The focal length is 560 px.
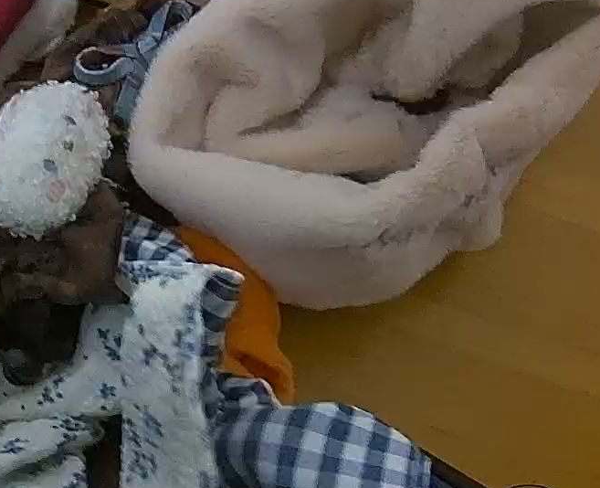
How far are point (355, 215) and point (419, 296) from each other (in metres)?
0.05

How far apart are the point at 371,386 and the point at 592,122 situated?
0.473ft

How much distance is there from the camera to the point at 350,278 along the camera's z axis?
124 mm

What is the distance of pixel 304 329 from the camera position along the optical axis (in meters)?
0.14

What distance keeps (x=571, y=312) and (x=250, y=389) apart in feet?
0.35

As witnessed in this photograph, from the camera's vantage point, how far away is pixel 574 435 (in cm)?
14.7

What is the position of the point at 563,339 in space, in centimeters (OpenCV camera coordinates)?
(8.1, 2.7, 15.8)

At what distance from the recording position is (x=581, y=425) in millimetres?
149

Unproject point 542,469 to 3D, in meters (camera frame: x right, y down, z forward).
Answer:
(0.071, 0.061, 0.141)

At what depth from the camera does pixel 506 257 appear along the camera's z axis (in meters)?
0.17

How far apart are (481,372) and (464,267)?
30mm

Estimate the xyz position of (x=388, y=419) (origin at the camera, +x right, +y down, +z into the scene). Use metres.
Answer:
(0.024, 0.044, 0.139)

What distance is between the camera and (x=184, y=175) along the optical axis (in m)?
0.12

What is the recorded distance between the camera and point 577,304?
164 millimetres

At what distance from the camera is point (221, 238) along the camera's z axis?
0.391 ft

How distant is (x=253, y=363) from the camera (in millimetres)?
119
